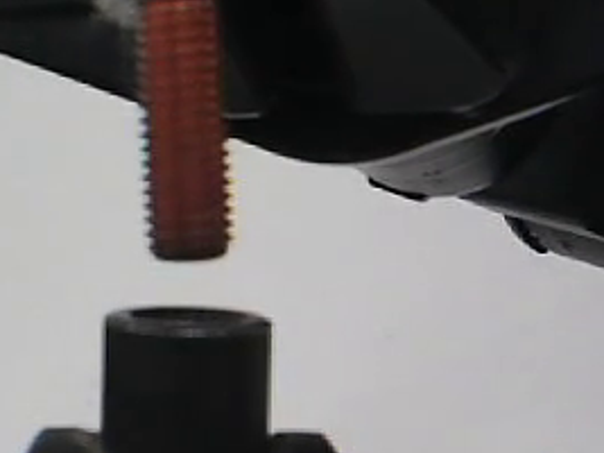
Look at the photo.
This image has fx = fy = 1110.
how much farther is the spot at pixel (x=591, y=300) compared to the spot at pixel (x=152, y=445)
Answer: 59.6 cm.
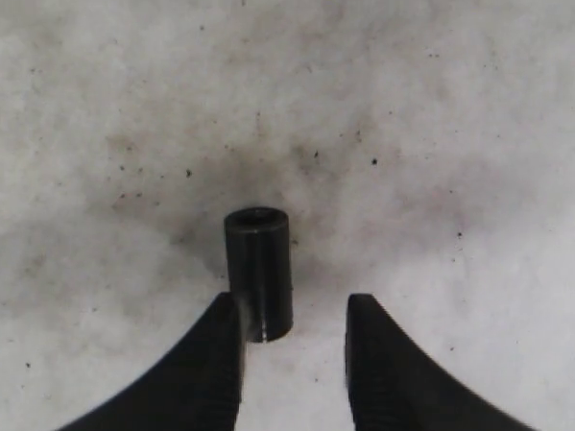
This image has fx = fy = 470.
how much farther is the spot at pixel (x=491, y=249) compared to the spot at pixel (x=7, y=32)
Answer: 6.5 cm.
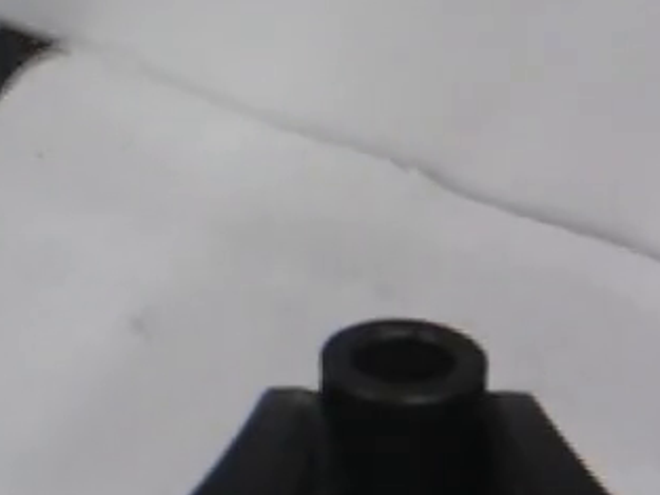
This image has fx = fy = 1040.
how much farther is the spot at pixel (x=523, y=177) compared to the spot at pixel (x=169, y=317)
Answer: 10.2 cm.
